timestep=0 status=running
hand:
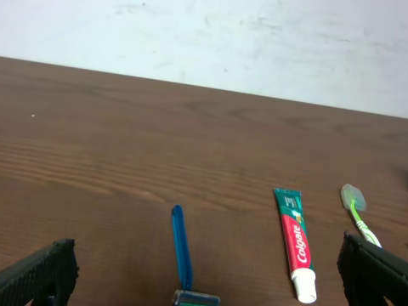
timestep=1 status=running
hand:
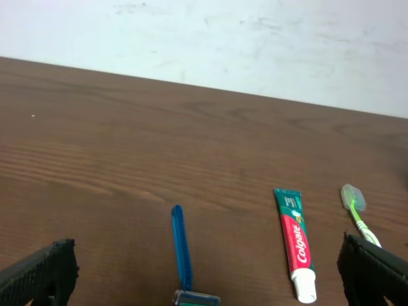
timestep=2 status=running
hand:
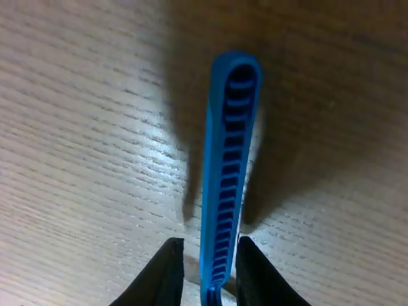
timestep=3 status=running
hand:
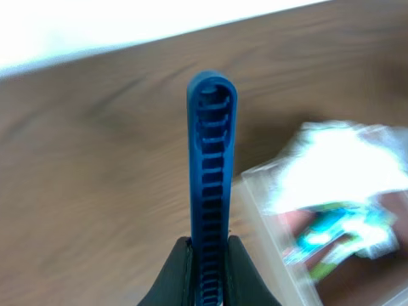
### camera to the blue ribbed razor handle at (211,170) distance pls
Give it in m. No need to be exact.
0.07 m

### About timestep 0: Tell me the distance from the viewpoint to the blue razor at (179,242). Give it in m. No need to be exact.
0.28 m

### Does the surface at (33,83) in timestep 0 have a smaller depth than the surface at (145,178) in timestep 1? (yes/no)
no

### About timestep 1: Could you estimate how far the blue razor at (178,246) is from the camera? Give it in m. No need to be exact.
0.27 m

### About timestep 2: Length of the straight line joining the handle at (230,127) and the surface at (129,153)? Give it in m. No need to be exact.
0.04 m

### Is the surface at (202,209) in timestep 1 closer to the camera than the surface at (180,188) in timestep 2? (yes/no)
no

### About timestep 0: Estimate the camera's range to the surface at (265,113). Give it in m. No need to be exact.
0.54 m

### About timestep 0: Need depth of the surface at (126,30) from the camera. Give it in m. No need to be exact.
0.53 m

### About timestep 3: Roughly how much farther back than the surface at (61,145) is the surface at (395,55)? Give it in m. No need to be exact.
0.18 m

